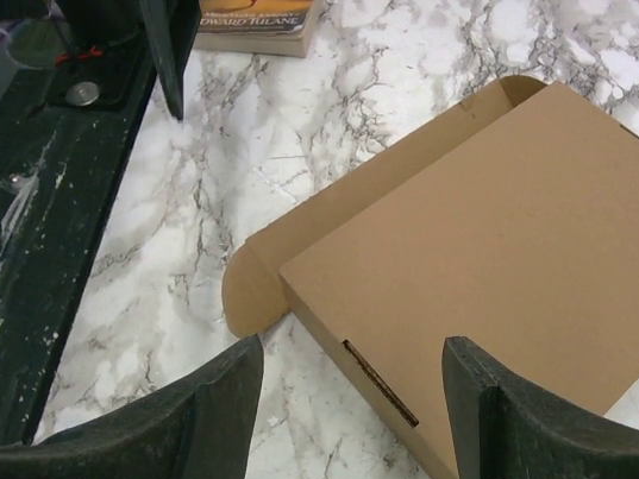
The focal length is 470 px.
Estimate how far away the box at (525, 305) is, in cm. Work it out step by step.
True size ≈ 23.0 cm
Edges: (370, 162), (621, 393)
Apparent size = √((621 − 370)² + (393 − 162)²) = 341 px
Distance from the camera = focal length × true size / apparent size = 470 × 23.0 / 341 = 31.7 cm
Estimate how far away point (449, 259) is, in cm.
28.3
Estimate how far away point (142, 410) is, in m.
0.088
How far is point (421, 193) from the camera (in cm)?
30.4
